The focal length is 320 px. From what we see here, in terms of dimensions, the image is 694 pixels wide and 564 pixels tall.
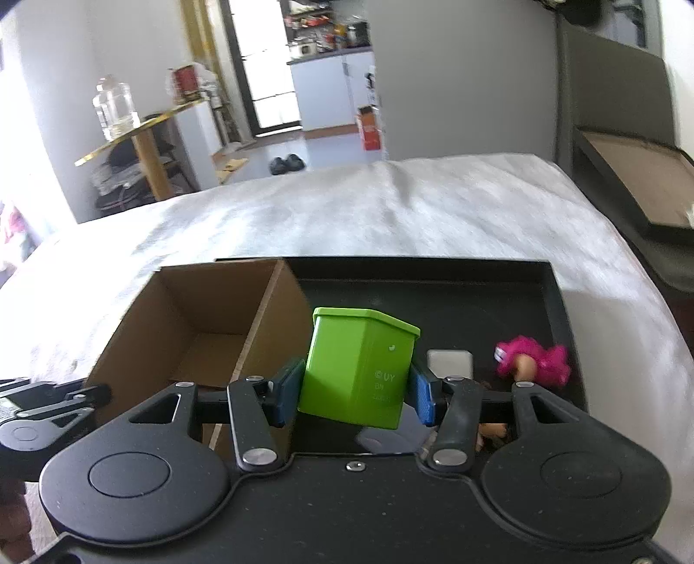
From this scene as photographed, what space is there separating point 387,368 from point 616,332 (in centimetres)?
26.2

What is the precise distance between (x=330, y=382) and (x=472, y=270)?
0.233 m

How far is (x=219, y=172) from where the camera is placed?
2.119m

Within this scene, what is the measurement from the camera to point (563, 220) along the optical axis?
37.2 cm

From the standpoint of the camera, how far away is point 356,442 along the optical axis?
0.698 ft

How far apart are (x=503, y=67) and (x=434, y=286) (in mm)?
1333

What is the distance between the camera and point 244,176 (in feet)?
6.686

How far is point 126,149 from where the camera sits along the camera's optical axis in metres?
1.257

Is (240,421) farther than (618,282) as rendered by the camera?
No

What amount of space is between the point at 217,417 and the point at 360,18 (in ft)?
9.574

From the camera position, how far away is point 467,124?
50.21 inches

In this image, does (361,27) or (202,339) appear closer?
(202,339)

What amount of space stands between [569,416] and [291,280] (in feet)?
0.679

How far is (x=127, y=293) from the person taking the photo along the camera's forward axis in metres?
0.415

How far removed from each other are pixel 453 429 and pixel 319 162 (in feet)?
6.849

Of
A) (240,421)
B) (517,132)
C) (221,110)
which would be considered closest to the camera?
(240,421)

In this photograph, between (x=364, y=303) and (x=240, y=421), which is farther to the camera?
(x=364, y=303)

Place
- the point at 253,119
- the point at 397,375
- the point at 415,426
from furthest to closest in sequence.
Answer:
the point at 253,119, the point at 415,426, the point at 397,375

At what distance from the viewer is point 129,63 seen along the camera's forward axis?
110.7 centimetres

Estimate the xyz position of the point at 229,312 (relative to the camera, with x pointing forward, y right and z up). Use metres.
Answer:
(0.273, -0.113, -0.025)

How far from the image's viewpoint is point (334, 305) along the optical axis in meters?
0.322

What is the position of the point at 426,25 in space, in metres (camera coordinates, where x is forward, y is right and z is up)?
(1.001, 0.294, 1.080)

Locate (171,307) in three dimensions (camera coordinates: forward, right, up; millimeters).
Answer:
(282, -183, -23)
